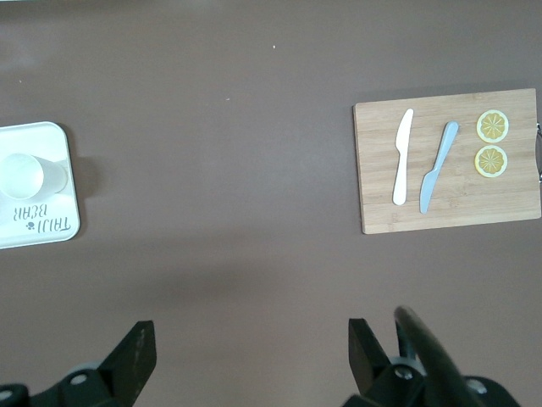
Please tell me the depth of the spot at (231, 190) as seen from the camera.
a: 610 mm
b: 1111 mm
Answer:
a
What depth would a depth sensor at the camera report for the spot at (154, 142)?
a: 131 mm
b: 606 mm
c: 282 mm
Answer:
b
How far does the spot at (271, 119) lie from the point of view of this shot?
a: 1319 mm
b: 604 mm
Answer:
b
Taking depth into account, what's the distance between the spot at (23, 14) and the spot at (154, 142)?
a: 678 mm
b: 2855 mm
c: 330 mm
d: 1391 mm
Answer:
c
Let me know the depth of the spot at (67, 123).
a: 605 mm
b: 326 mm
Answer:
a
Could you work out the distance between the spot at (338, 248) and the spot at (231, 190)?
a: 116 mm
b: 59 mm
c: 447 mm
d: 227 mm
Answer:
d
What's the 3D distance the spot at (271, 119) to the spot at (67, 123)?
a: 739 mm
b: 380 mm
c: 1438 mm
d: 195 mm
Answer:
b
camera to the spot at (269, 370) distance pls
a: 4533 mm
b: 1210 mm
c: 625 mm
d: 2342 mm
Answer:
c
